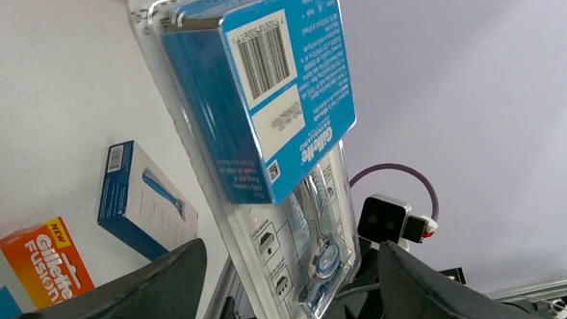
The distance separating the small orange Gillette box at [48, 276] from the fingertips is 252 mm.
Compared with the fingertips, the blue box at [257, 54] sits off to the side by 11 mm to the left.
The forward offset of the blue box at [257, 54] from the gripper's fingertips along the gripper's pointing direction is 31 mm.
